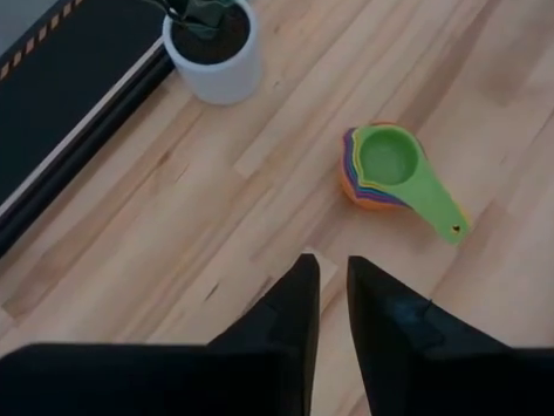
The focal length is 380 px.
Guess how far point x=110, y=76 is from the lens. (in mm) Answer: 489 mm
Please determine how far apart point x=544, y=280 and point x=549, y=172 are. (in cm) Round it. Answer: 12 cm
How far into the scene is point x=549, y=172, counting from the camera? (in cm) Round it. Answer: 41 cm
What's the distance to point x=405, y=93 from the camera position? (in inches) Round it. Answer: 17 in
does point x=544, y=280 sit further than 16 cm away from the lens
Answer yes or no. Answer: Yes
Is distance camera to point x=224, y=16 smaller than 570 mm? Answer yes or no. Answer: Yes
